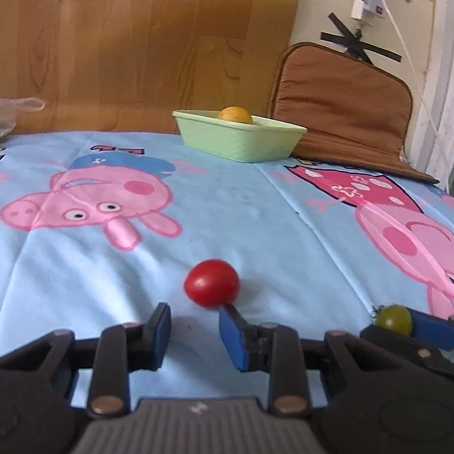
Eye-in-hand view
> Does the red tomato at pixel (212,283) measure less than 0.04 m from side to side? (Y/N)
Y
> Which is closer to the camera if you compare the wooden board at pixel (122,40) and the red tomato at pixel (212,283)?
red tomato
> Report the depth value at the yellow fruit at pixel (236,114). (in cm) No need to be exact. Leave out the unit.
49
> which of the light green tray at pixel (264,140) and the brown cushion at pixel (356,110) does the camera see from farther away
brown cushion
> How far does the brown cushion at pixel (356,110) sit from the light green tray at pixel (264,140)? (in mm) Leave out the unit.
350
